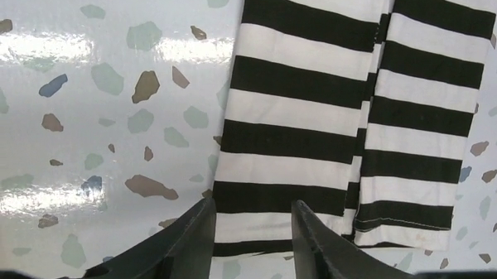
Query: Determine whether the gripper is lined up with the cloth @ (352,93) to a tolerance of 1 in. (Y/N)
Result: N
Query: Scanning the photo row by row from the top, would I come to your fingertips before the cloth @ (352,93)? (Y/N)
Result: N.
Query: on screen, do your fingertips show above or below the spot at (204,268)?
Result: Above.
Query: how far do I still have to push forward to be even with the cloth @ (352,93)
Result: 9.8 cm.
